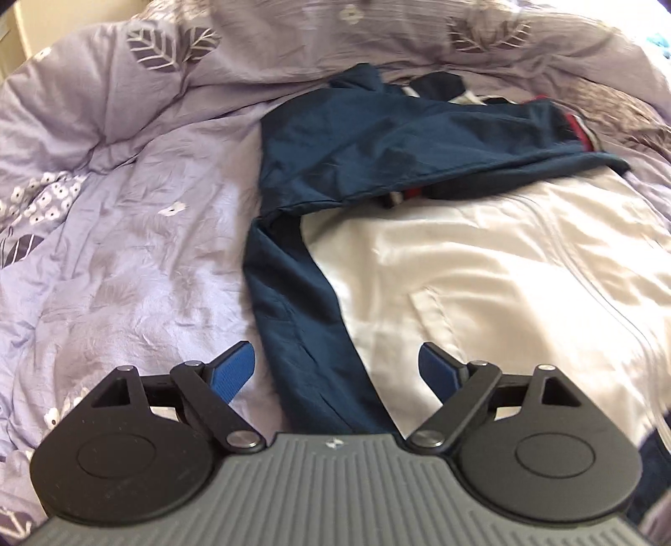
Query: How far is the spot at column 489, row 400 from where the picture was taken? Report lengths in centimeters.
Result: 7.7 cm.
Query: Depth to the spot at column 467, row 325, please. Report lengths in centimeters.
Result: 20.1 cm.
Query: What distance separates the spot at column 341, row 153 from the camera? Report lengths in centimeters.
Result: 31.2 cm.
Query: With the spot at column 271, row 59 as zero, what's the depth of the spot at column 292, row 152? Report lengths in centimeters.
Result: -5.2 cm.
